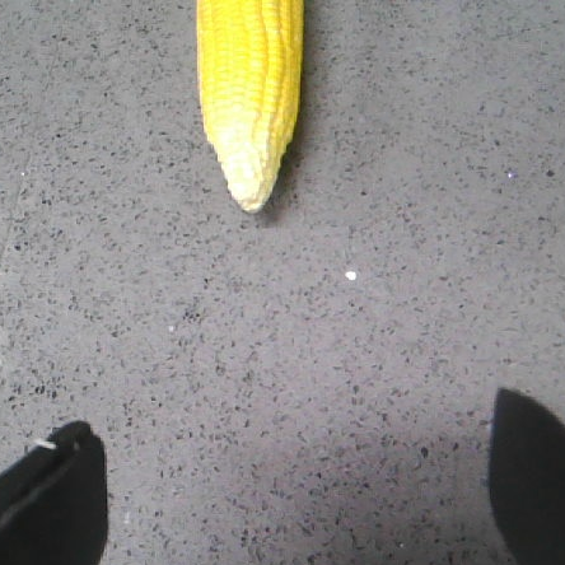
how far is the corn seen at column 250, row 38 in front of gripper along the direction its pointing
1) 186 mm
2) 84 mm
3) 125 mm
1
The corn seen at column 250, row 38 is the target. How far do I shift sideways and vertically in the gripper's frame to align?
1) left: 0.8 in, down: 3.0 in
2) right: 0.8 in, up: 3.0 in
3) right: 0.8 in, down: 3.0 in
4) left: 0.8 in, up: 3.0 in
4
